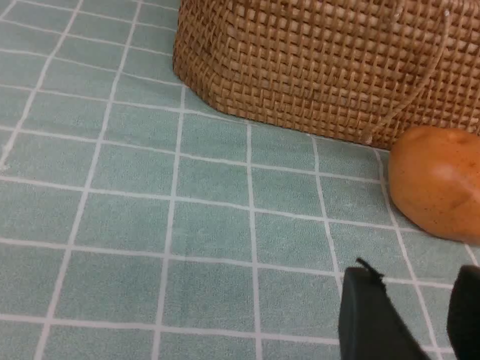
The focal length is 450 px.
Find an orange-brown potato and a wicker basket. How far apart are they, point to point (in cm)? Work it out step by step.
Orange-brown potato: at (464, 193), depth ≈ 26.9 cm
Wicker basket: at (348, 70), depth ≈ 29.9 cm
Offset across the image ≈ 10.1 cm
Depth offset = 29.9 − 26.9 = 3.0 cm
Total distance = √(offset across the image² + depth offset²) = √(10.1² + 3.0²) = 10.5 cm
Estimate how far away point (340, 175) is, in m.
0.338
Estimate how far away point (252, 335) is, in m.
0.230
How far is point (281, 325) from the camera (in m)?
0.238
